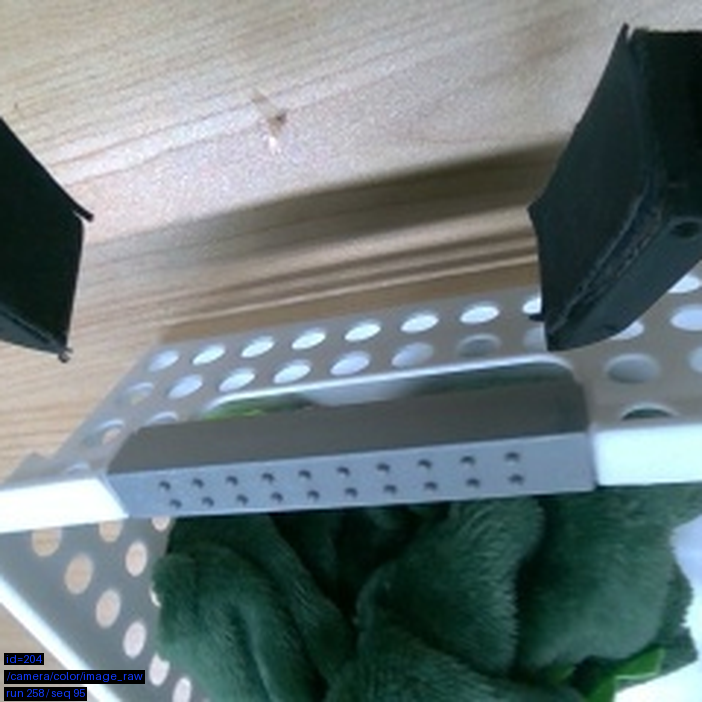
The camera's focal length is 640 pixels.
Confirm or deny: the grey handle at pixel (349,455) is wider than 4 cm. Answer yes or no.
No.

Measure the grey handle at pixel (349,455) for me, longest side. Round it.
8 cm.

